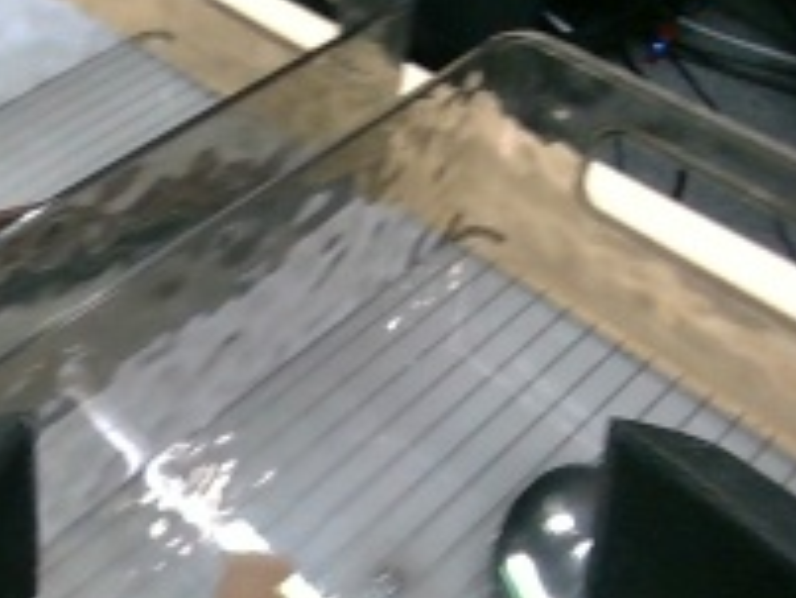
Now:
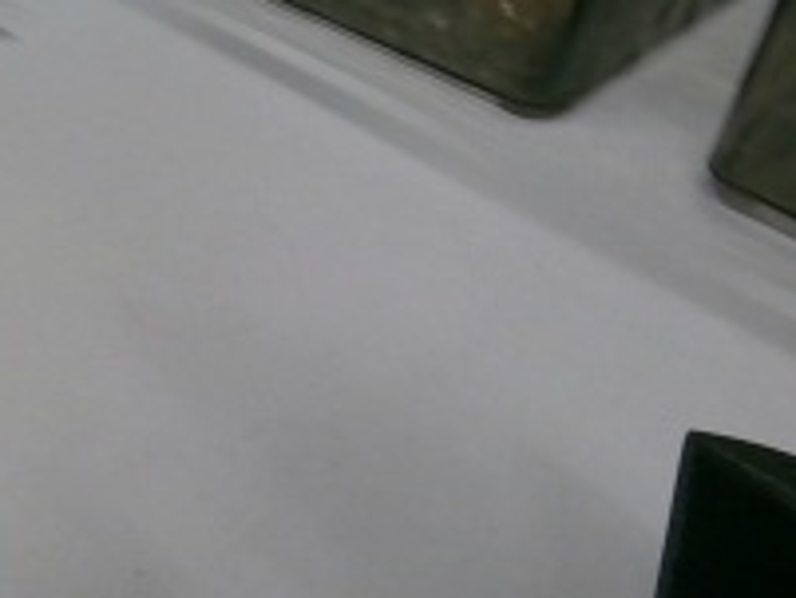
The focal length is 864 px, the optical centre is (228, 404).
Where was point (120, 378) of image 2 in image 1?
out of view
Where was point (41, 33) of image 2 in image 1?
out of view
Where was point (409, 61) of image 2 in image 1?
out of view
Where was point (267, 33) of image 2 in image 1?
out of view
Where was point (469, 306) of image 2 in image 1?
out of view
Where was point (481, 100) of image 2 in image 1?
out of view
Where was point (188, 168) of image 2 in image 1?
out of view
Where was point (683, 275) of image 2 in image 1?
out of view
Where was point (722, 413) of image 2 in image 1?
out of view
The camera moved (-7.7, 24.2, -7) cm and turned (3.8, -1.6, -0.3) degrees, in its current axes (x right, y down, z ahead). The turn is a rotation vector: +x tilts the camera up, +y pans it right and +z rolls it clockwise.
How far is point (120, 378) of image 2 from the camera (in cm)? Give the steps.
In image 1: out of view, so can't triangulate
Depth ≈ 17.0 cm
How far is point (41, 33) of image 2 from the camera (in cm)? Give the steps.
In image 1: out of view, so can't triangulate
Depth ≈ 26.4 cm
